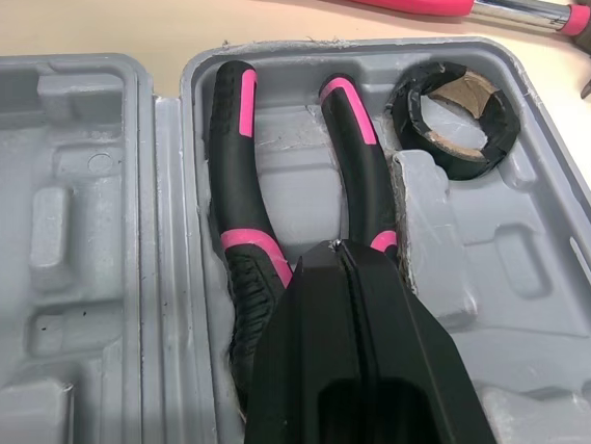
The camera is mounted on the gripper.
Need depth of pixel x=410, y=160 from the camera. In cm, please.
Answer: 13.0
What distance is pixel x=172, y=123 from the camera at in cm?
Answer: 12.5
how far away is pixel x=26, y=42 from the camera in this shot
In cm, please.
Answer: 16.2
